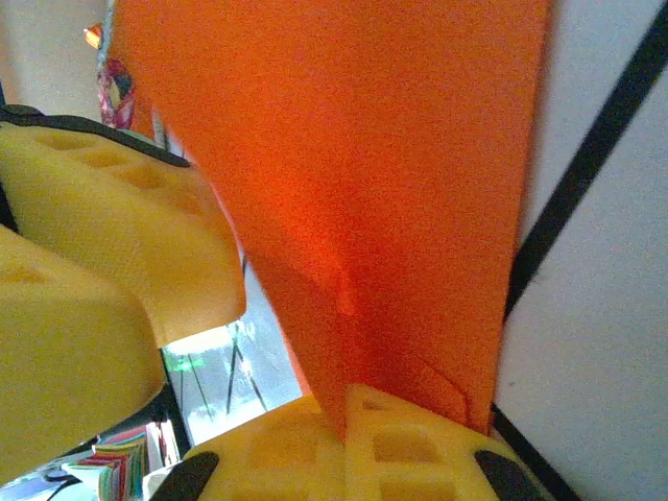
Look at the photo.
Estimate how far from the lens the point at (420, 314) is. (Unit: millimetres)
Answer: 82
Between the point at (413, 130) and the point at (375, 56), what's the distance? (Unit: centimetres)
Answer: 1.7
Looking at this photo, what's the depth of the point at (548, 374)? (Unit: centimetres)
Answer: 6.1
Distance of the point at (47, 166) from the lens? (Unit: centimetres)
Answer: 7.7
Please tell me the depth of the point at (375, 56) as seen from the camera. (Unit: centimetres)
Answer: 7.7
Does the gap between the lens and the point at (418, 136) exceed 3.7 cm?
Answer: Yes.
